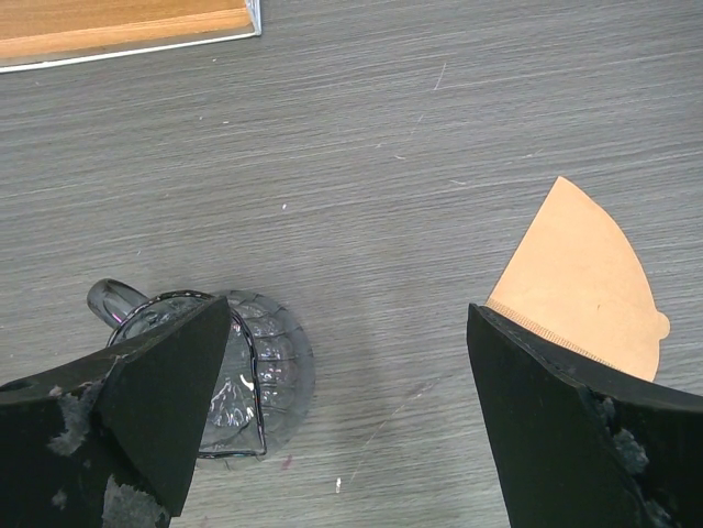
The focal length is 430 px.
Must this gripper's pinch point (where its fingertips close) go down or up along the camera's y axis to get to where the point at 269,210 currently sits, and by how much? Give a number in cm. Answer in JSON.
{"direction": "up", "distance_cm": 5.8}

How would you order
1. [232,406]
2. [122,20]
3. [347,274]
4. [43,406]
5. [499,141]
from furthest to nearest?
[122,20], [499,141], [347,274], [232,406], [43,406]

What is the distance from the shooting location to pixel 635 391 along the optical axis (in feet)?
0.245

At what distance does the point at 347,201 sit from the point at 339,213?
1.1 centimetres

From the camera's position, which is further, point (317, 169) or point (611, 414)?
point (317, 169)

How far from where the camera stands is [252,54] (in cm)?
36.4

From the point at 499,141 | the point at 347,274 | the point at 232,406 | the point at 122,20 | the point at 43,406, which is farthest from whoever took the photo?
the point at 122,20

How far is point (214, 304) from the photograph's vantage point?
141mm

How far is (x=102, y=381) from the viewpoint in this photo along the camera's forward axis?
0.257 ft

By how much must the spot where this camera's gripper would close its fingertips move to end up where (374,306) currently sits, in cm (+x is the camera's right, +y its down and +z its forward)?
(1.7, 1.1, 14.8)

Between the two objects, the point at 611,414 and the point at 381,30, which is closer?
the point at 611,414

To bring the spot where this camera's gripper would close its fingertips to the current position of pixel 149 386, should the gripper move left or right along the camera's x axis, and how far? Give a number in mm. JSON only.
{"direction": "left", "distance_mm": 42}

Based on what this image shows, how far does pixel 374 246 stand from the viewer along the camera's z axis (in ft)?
1.017

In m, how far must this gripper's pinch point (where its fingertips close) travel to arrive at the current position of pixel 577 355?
0.075

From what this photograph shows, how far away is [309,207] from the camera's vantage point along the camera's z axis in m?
0.321

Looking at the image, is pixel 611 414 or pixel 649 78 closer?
pixel 611 414

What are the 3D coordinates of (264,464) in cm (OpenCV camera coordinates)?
(-5.7, 12.8, 27.3)

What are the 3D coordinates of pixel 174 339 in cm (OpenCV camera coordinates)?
(-4.5, 1.9, 10.7)

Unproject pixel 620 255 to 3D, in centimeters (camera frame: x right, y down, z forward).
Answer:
(18.8, -0.6, 30.0)

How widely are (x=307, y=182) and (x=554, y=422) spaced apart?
0.885 ft

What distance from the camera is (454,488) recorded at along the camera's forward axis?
0.263 metres

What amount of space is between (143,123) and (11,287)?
6.25 inches

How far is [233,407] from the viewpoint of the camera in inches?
8.19

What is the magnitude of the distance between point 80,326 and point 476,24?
1.287 ft

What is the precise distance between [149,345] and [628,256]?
31.4 centimetres

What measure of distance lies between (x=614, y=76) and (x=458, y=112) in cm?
13.1

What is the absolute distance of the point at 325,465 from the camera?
270 mm
